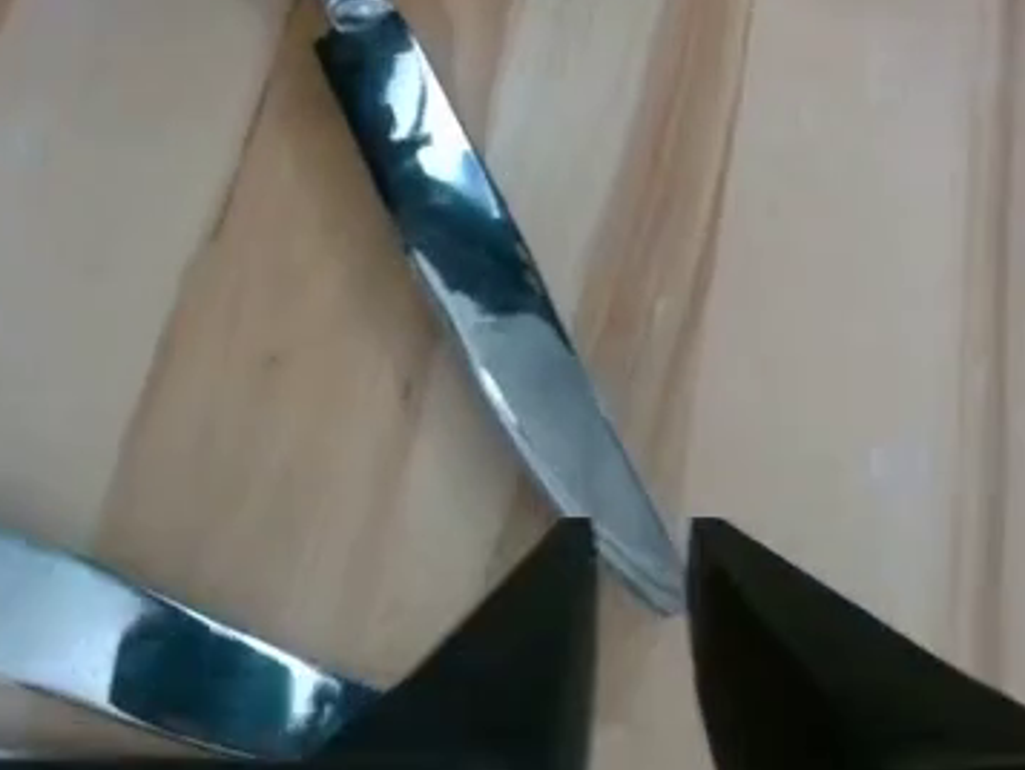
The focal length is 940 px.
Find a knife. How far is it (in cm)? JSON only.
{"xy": [466, 245], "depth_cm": 14.1}
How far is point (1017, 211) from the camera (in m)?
0.17
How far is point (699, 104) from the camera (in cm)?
16.9
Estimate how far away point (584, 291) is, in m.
0.16
